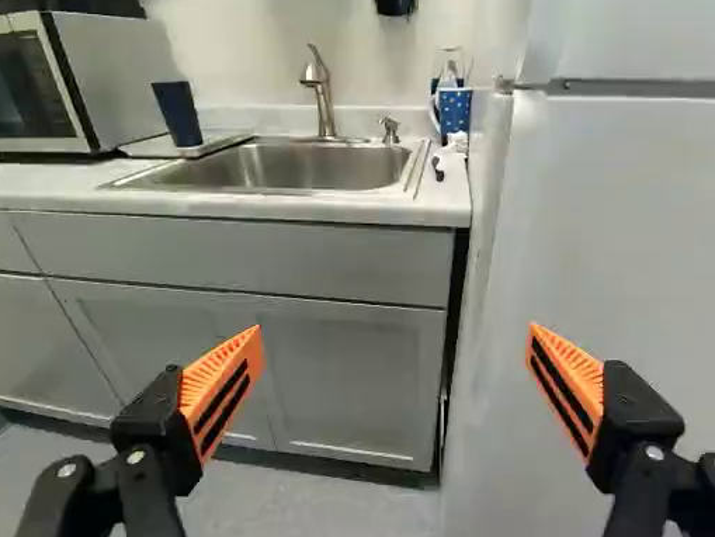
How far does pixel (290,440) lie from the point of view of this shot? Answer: 96.2cm
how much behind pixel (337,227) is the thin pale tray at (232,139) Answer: 40.9cm
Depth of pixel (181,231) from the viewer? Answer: 65.4cm
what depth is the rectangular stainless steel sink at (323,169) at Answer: 99.2cm
